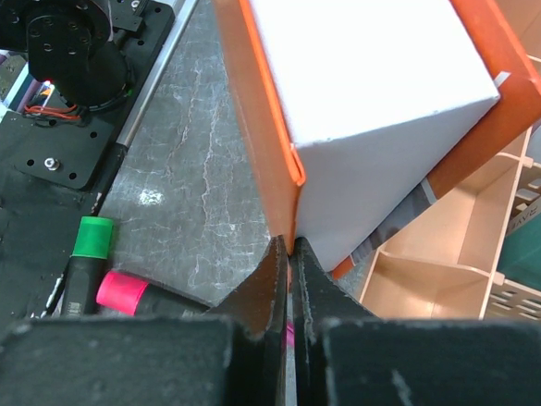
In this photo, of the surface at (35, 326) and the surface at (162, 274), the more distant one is the surface at (162, 274).
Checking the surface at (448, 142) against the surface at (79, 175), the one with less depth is the surface at (448, 142).
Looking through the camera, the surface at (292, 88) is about 0.069 metres away.
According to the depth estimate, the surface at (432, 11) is 0.075 metres from the camera.
